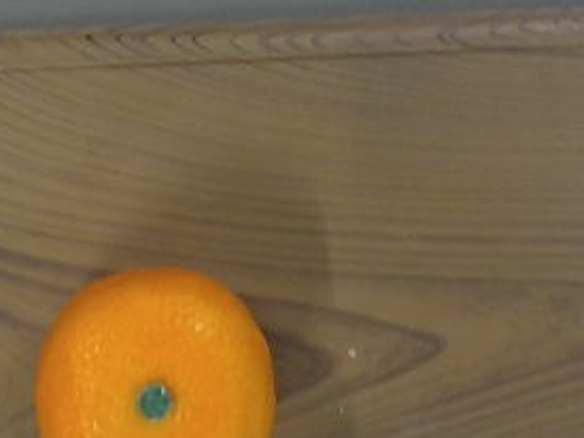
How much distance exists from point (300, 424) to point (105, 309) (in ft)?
0.296

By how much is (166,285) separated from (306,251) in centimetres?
6.7

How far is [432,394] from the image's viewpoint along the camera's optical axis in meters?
0.335

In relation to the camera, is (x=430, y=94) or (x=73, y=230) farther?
(x=430, y=94)

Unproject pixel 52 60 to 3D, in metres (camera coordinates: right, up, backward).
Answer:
(-0.077, 0.051, -0.313)

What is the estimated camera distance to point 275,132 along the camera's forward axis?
1.072 ft

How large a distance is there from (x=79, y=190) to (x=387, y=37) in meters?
0.113

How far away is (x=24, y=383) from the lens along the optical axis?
31.0 centimetres

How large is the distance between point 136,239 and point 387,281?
0.084m

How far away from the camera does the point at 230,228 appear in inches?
12.72

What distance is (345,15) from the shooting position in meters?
0.341

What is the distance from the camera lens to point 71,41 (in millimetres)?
316

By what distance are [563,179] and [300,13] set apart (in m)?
0.104

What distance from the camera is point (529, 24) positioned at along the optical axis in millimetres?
346

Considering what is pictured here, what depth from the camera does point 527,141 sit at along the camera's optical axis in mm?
343

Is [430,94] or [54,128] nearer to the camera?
[54,128]

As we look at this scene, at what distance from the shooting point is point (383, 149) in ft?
1.094

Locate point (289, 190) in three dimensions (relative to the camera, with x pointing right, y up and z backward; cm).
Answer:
(-0.1, 0.9, -32.7)

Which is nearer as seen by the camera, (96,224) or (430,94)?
(96,224)

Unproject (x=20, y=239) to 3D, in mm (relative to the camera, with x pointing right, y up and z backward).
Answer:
(-87, -6, -310)

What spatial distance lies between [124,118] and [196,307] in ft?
0.258
